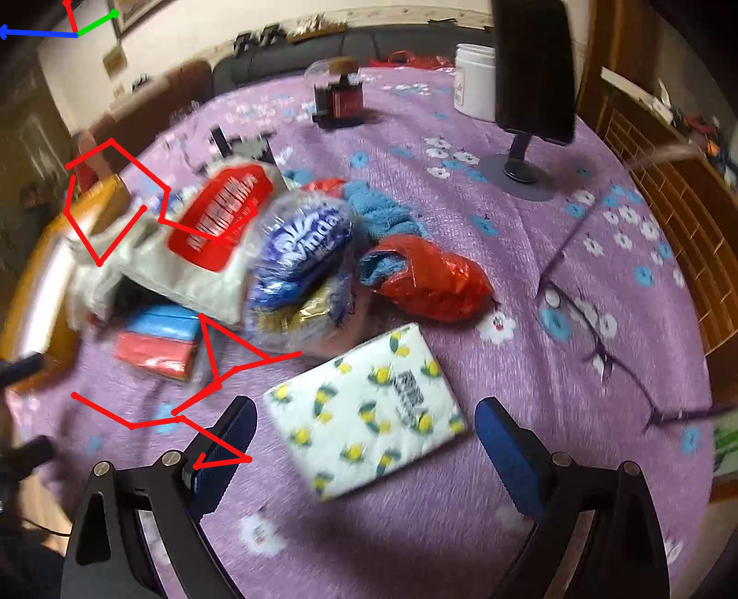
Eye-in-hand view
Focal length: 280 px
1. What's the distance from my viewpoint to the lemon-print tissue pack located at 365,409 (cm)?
Looks like 11.1 centimetres.
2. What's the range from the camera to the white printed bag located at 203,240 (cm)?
Looks like 13.6 centimetres.
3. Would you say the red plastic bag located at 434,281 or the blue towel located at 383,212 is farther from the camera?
The blue towel is further.
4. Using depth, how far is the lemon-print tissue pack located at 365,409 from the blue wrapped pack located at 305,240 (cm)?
Roughly 7.6 centimetres.
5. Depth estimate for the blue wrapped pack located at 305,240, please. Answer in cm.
The camera is 11.9 centimetres from the blue wrapped pack located at 305,240.
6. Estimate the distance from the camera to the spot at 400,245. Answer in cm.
The spot at 400,245 sits about 12.7 centimetres away.
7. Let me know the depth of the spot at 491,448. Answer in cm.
9.1 centimetres.
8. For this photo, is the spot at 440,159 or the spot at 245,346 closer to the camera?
The spot at 245,346 is nearer.
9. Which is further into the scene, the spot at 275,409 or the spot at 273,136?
The spot at 273,136 is further.
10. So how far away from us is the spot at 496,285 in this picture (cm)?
Looks like 16.0 centimetres.
